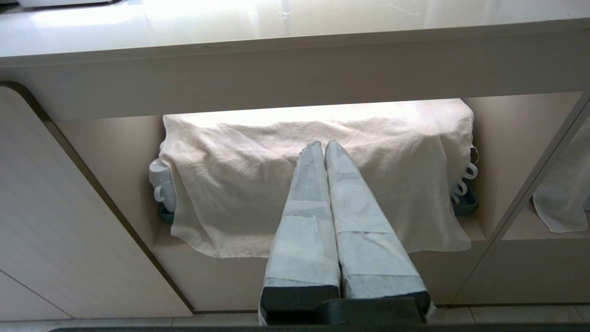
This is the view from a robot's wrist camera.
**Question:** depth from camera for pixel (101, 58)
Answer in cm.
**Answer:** 40.1

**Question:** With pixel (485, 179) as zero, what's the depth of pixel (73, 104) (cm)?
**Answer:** -24.4

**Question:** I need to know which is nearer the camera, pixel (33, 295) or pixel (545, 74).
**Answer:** pixel (545, 74)

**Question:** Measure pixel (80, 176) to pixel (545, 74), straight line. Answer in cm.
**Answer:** 75.4

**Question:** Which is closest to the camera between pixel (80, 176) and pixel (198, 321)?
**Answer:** pixel (80, 176)

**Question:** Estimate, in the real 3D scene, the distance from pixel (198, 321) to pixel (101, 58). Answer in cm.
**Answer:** 88.3

